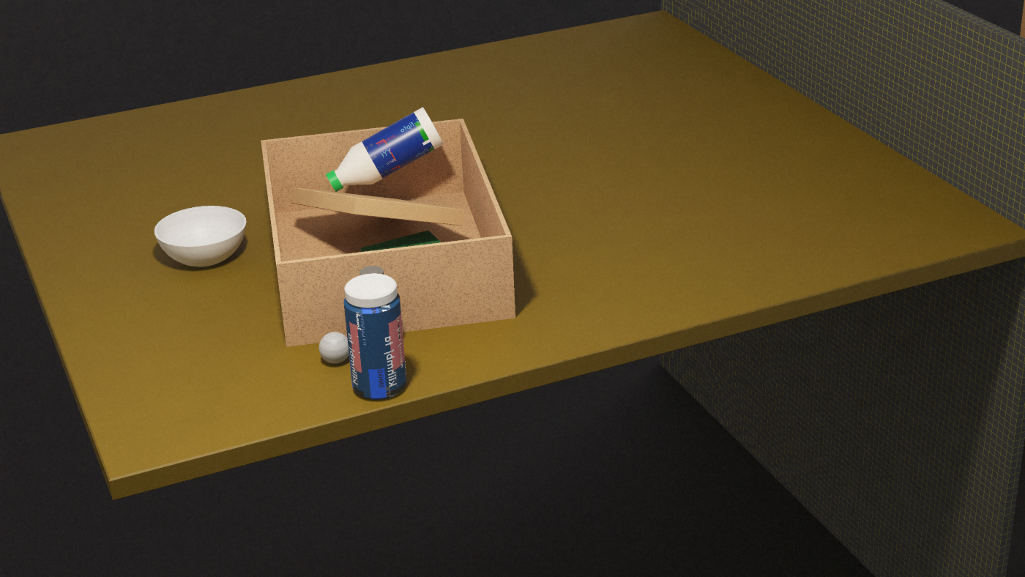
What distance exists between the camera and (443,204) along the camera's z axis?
2.427 meters

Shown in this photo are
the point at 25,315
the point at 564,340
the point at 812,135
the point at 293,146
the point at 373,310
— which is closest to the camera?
the point at 373,310

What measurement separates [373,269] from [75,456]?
1.541m

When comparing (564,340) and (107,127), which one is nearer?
(564,340)

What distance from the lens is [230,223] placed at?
7.661 ft

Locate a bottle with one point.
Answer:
(386,151)

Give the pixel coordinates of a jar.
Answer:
(375, 336)

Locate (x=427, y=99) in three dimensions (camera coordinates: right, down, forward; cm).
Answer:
(-14.6, -32.8, 280.5)

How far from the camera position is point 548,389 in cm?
348.9

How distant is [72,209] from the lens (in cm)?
246.9

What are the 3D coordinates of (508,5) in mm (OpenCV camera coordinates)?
(-14, -997, 5705)

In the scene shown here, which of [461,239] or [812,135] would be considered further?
[812,135]

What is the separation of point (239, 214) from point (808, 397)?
1184 millimetres

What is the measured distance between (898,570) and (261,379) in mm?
1326

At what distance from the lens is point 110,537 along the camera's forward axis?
3.088 metres

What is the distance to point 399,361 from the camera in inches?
76.74

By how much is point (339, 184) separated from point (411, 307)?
1.058ft

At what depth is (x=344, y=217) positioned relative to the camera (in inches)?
94.52

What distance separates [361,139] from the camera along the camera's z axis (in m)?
2.393
